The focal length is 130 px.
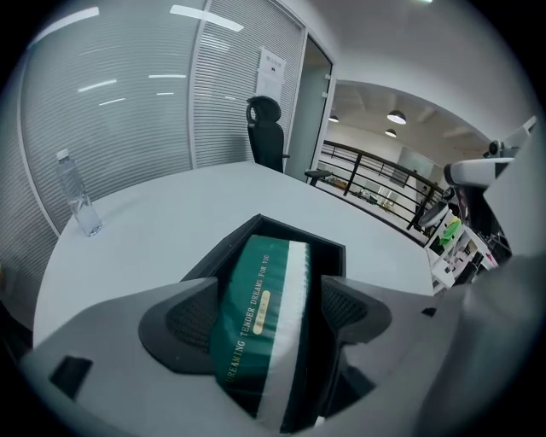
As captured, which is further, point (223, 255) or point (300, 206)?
point (300, 206)

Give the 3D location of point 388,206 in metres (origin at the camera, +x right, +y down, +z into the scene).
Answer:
(2.356, -0.241, 2.053)

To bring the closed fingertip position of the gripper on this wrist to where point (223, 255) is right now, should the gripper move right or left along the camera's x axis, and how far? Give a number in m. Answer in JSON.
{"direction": "left", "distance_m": 0.053}

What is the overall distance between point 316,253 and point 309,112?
2459 millimetres

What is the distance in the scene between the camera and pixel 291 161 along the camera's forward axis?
228.7 cm

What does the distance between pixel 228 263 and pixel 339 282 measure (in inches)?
3.66

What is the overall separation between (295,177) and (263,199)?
7.333 ft

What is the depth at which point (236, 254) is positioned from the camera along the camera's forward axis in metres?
0.121

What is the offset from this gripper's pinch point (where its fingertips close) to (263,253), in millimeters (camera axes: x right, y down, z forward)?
(-16, -20, 12)

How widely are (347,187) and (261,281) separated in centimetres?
266.1

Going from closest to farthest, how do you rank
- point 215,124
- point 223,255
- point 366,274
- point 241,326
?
point 241,326 < point 223,255 < point 366,274 < point 215,124

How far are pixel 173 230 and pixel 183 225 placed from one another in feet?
0.082

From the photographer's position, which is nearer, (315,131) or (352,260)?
(352,260)

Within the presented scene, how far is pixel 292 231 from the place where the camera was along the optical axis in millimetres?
159

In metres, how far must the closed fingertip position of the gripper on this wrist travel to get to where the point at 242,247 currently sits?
0.047

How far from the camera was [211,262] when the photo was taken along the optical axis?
4.38 inches

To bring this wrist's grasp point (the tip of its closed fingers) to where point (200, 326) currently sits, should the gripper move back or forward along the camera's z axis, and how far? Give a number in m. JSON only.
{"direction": "back", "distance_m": 0.057}

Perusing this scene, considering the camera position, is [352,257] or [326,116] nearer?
[352,257]

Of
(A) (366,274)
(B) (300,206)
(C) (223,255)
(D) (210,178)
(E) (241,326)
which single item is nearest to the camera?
(E) (241,326)

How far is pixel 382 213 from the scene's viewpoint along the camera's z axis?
1.971 meters

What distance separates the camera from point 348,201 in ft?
7.025

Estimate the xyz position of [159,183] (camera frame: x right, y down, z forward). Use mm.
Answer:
(-445, -137, 411)

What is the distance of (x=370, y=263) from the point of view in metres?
0.238

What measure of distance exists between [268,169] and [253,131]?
0.388 metres

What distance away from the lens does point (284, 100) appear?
1041mm

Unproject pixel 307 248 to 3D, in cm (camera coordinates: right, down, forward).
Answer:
(3.2, 2.7, 10.9)

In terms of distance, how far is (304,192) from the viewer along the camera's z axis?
49.0 cm
